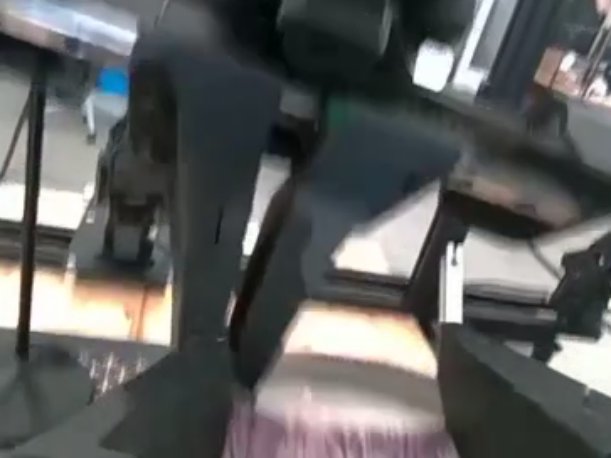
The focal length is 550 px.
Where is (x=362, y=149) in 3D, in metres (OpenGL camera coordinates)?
(0.012, 0.017, -0.120)

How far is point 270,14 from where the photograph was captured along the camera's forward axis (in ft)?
0.39

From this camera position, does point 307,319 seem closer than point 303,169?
No

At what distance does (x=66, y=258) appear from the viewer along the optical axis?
0.58 meters

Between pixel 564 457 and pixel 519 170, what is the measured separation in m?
0.08

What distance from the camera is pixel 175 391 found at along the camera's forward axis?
0.237 ft

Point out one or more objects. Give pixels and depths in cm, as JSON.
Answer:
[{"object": "black candle stick holder", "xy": [9, 376], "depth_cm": 25.3}]

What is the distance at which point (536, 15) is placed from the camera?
53.4cm

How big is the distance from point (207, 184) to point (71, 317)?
17.86 inches

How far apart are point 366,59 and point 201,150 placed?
0.04 meters

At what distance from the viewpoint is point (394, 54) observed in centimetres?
12.5

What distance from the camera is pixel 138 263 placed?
0.59 metres

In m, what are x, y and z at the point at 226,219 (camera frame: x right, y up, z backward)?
(-0.017, 0.002, -0.116)

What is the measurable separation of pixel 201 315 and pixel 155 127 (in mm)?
42

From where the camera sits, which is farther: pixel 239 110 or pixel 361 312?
pixel 361 312

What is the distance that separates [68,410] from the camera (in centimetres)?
25.8

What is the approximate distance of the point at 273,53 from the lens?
0.402 ft

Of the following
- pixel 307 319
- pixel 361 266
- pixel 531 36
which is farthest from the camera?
pixel 361 266
